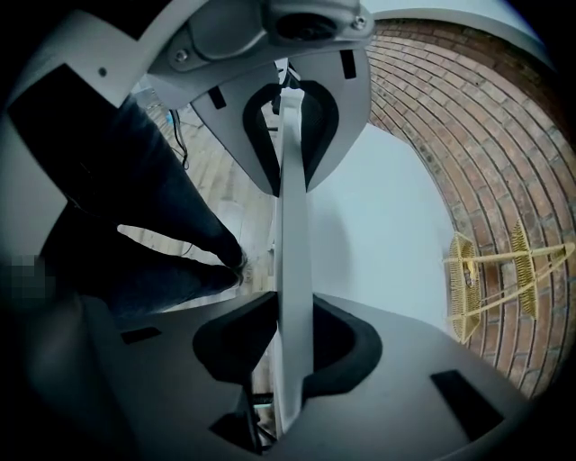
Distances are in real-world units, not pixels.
Operator: I want to know how far point [300, 279] is from point [242, 176].
Robot: approx. 45.9 in
Operator: For this image, determine the depth of point [300, 336].
Robot: approx. 2.9 in
Operator: In this picture, how far from the camera is point [248, 111]?
Robot: approx. 2.5 in
Operator: How far does point [181, 247] lie from the point of view of this shot?
Robot: approx. 31.2 in
